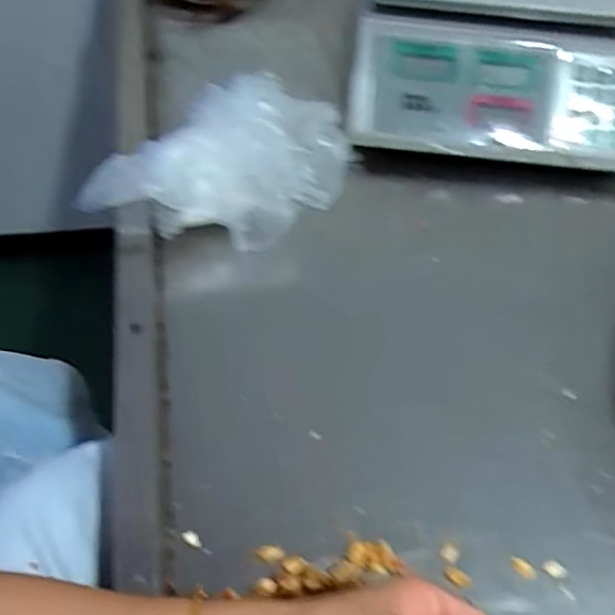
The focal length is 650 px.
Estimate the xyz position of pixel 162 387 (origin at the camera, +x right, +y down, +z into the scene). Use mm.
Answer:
(-97, 54, 439)

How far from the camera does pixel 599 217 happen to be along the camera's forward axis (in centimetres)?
57.2

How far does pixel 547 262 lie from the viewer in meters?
0.575

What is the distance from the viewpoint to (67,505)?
0.396 m

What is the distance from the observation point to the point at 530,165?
1.845 feet

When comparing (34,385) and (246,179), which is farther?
(34,385)

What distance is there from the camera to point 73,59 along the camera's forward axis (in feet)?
2.514

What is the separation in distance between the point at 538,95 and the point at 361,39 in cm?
15.5

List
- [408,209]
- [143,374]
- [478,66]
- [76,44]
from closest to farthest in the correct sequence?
[143,374]
[478,66]
[408,209]
[76,44]

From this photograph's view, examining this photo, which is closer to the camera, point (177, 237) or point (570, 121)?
point (177, 237)

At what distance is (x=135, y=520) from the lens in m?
0.394

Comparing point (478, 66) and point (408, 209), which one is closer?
point (478, 66)

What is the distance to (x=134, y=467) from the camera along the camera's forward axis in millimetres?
406

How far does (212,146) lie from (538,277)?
30.7 centimetres

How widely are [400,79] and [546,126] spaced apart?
0.132m

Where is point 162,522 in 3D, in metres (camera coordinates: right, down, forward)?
(-0.088, 0.130, 0.395)

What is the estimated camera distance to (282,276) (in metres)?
0.552

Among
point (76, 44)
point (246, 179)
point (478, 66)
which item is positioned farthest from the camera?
point (76, 44)

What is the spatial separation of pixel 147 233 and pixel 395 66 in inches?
9.19

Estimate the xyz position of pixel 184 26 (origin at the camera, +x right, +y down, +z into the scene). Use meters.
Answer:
(-0.108, -0.249, 0.585)

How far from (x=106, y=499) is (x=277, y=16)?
0.428 meters

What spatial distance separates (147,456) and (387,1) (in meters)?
0.385

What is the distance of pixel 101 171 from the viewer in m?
0.434
